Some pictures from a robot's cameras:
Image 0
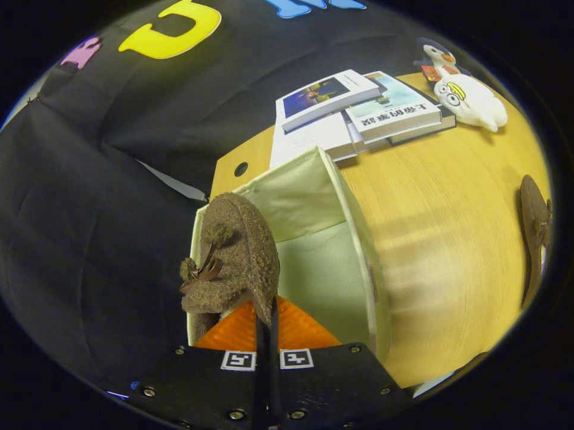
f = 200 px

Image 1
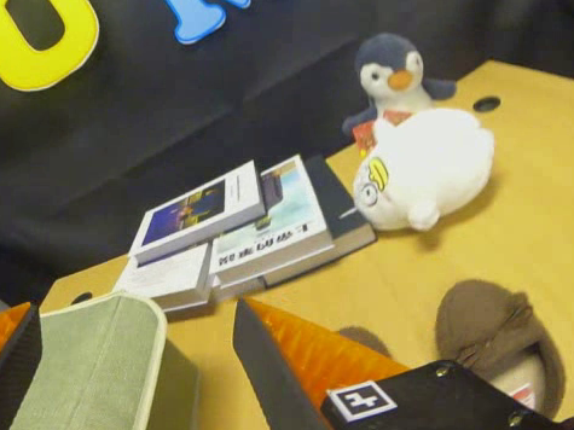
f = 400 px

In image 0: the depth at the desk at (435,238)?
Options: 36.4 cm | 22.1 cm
22.1 cm
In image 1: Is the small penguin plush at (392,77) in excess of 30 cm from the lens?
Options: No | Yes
Yes
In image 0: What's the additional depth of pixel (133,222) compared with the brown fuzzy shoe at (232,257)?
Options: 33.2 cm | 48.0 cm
48.0 cm
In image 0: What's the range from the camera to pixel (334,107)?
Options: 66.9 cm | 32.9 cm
32.9 cm
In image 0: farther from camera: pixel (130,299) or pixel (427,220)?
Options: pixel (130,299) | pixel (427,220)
pixel (130,299)
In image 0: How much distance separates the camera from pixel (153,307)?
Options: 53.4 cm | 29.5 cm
53.4 cm
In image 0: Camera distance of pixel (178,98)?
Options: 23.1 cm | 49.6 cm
49.6 cm
